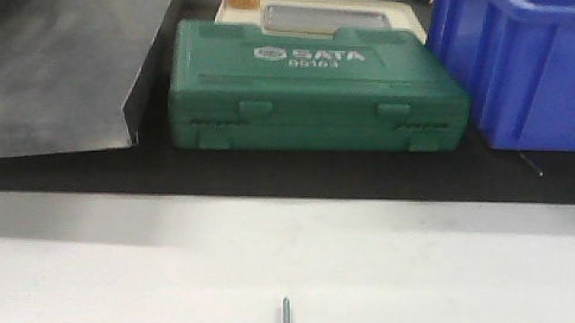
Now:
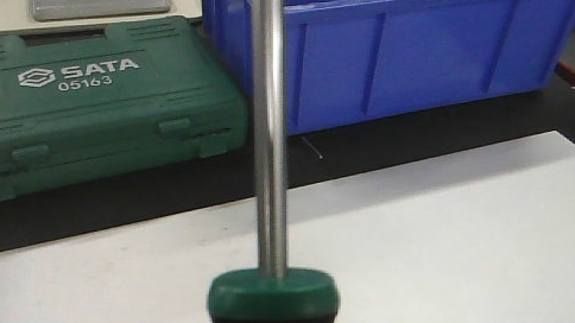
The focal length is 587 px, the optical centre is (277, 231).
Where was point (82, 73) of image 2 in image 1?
[311, 55]
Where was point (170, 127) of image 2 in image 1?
[389, 110]
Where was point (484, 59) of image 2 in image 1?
out of view
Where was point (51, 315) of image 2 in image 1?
[241, 255]
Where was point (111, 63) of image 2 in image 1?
[338, 52]
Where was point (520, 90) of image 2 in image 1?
out of view
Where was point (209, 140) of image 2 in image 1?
[423, 133]
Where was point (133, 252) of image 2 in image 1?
[326, 222]
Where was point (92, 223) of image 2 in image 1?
[290, 190]
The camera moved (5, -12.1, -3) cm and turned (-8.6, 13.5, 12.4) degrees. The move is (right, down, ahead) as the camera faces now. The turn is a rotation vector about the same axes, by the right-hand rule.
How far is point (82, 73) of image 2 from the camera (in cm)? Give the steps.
Same point in image 1: (311, 55)
Lens distortion: small
Corrected for the turn = (311, 55) rotated by (8.6, -13.5, -12.4) degrees = (118, -39)
Disparity in y = -39 - 73 = -112 px
Pixels from centre = -39 - 231 = -270 px
Depth = (focal length * move down - pixels from centre * move ahead) / disparity = (587 * (-12.1) - (-270) * (-3)) / (-112) = (-7102.7 - 810) / (-112) = -7912.7 / (-112) = 70.6 cm
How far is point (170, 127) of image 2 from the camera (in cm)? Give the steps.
Same point in image 1: (389, 110)
Lens distortion: small
Corrected for the turn = (389, 110) rotated by (8.6, -13.5, -12.4) degrees = (213, 10)
Disparity in y = 10 - 127 = -117 px
Pixels from centre = 10 - 231 = -221 px
Depth = (focal length * move down - pixels from centre * move ahead) / disparity = (587 * (-12.1) - (-221) * (-3)) / (-117) = (-7102.7 - 663) / (-117) = -7765.7 / (-117) = 66.4 cm
